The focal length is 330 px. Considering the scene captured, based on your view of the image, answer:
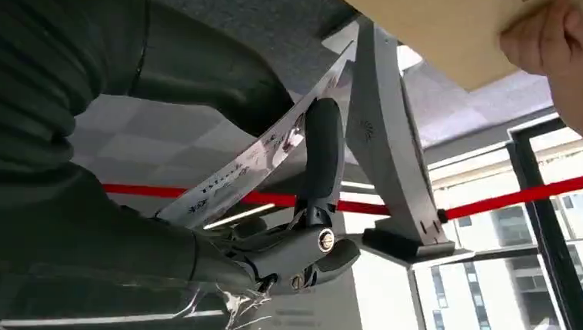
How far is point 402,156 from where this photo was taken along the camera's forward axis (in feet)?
4.385

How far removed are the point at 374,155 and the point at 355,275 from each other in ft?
6.647

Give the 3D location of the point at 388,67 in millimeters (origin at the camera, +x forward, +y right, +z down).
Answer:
(1454, 431, -433)

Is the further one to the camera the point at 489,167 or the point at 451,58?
the point at 489,167

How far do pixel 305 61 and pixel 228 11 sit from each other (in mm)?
523

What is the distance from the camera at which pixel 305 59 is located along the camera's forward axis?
1.769 meters

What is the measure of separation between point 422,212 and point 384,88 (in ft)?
1.743

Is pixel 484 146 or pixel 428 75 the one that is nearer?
pixel 428 75

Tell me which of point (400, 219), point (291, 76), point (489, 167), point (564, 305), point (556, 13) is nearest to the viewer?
point (556, 13)

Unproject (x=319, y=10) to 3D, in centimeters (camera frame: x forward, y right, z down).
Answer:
(142.9, 12.2, -66.9)

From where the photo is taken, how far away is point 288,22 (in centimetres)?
148.7

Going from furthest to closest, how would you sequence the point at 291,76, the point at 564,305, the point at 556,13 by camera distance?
the point at 564,305 > the point at 291,76 > the point at 556,13

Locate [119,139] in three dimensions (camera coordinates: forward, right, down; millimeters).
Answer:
(2541, -1294, -192)

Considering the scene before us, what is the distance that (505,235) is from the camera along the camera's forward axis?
3242 mm

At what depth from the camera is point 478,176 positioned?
3585mm

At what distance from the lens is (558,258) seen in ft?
8.807

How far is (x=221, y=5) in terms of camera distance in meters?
1.355

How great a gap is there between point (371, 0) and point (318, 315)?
3320mm

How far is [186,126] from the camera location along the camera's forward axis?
97.27 inches

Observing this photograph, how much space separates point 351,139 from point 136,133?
1.737 meters

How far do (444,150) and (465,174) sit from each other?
454 millimetres

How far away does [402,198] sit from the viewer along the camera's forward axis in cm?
121.1

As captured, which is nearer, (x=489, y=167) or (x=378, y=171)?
(x=378, y=171)
